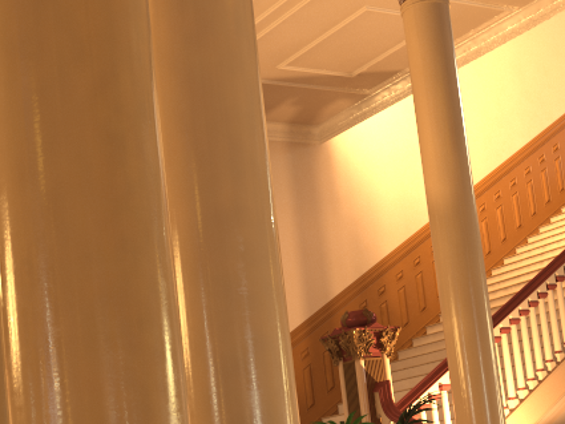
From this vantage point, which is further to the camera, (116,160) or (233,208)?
(233,208)

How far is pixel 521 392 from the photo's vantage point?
1003 centimetres

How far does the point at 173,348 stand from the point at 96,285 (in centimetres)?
20

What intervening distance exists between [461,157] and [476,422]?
190 cm

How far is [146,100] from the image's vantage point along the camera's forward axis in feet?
7.56

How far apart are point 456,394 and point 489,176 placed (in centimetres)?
824

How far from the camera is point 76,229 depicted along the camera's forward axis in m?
2.14

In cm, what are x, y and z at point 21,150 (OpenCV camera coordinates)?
(-49, -11, 220)

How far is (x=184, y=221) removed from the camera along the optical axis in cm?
335

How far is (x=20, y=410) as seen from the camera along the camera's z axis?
2.12 metres

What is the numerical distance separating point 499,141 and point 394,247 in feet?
8.56

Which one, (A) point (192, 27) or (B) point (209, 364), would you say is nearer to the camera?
(B) point (209, 364)

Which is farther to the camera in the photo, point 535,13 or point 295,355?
point 295,355

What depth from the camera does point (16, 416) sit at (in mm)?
2124

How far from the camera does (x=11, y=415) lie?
215 centimetres

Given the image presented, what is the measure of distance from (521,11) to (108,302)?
33.3 ft

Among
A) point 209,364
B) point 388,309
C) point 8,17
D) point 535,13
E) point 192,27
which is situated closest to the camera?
point 8,17

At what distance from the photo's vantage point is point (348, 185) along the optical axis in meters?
14.6

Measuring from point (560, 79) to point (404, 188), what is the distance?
3.69 m

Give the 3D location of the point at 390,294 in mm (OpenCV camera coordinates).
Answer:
(1380, 1044, 14475)

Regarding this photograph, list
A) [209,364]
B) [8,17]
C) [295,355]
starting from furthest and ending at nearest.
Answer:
[295,355], [209,364], [8,17]

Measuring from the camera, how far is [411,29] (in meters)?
8.70

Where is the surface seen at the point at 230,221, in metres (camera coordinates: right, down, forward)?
(-0.14, 0.03, 3.32)
